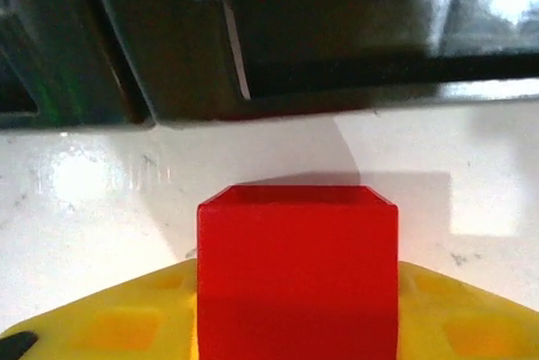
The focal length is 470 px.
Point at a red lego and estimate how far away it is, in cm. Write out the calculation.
Location: (299, 262)
Edge pixels: (197, 307), (397, 307)
Span in the image = 397 − 197 = 200 px
True span ≈ 3.1 cm
Depth = focal length × true span ÷ span in the image = 470 × 3.1 ÷ 200 = 7.3 cm
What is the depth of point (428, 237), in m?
0.104
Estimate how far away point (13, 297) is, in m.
0.107
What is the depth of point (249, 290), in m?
0.073
